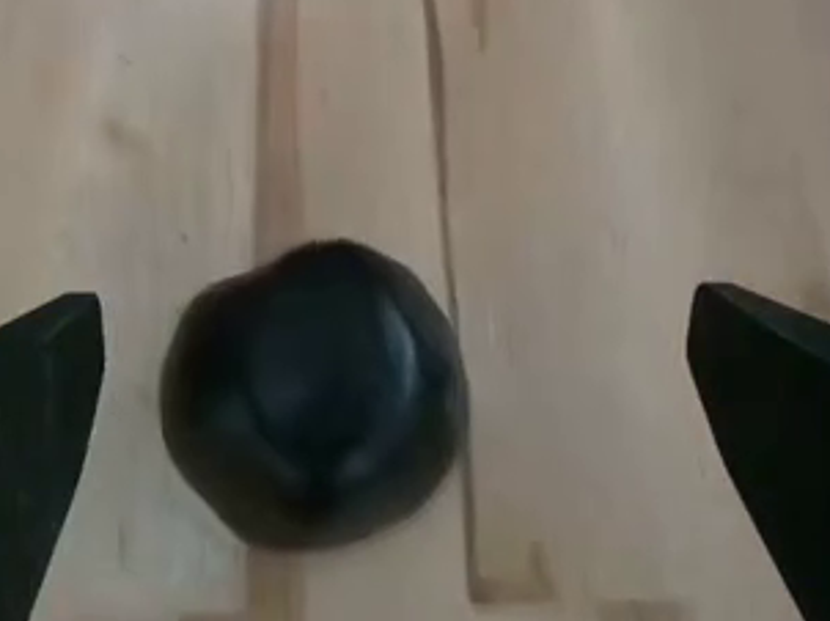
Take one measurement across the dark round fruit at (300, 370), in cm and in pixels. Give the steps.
Real size ~ 4.8 cm
Edges: (255, 271), (375, 531)
Size in pixels = sqrt((375 - 255)**2 + (531 - 271)**2) = 286 px
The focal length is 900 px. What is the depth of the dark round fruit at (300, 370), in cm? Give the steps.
Distance from the camera = focal length * real size / size in pixels = 900 * 4.8 / 286 = 15.1 cm
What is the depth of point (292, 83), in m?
0.23
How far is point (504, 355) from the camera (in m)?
0.20
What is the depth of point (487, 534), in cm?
17.9
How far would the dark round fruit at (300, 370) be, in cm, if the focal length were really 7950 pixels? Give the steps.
Distance from the camera = focal length * real size / size in pixels = 7950 * 4.8 / 286 = 133.4 cm
